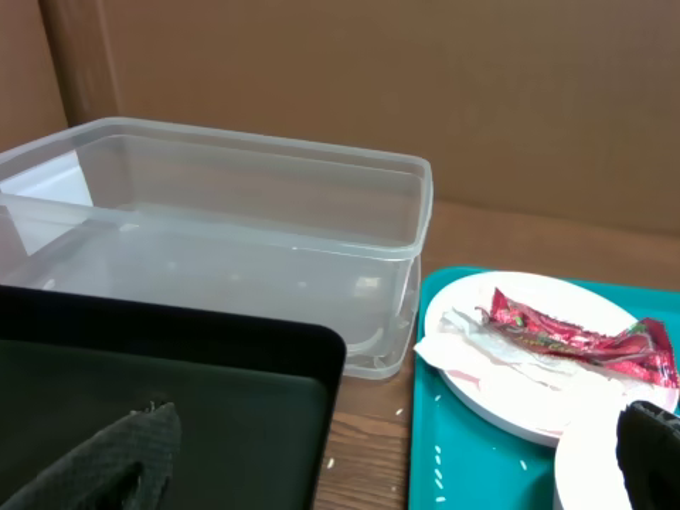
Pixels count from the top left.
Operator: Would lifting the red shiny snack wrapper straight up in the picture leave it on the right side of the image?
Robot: Yes
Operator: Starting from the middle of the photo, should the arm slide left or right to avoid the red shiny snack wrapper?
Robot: Left
